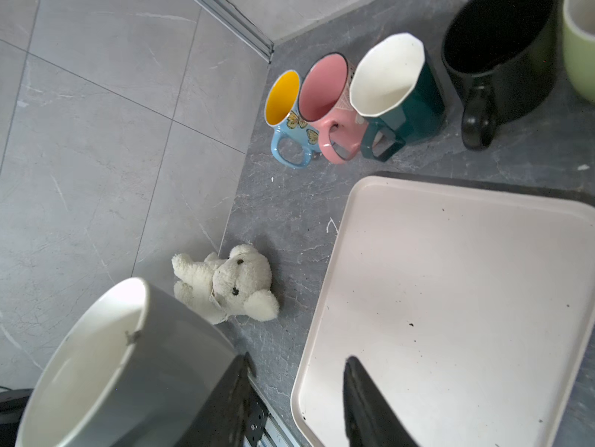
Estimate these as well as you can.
does the spot at 76,408 sit further than 3 inches away from the lens
Reply YES or NO.
YES.
Figure out the depth difference between the spot at 209,128 and the closer spot at 510,129
Answer in inches. Just the number.
15.9
Work out how far the spot at 98,215 is from the camera's viewpoint. Answer in inches. Just the number.
22.2
closest to cam between the spot at 225,396 and the spot at 15,265?
spot at 225,396
Depth to the spot at 399,144, please. Answer in inches. Just the number.
12.8
How distant is the spot at 15,265 from the spot at 225,396 (inches)? Just the number.
27.1
